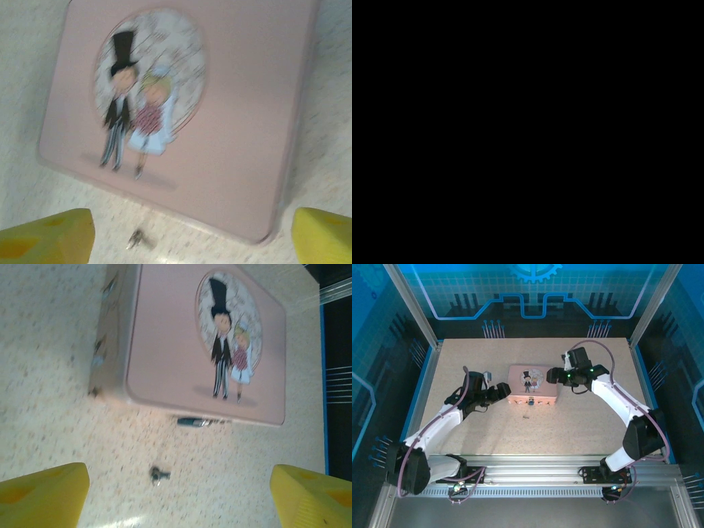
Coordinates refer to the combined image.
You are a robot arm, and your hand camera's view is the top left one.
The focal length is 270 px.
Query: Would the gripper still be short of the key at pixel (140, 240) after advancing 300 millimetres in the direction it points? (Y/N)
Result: N.
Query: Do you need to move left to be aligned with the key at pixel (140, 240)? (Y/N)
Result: Y.
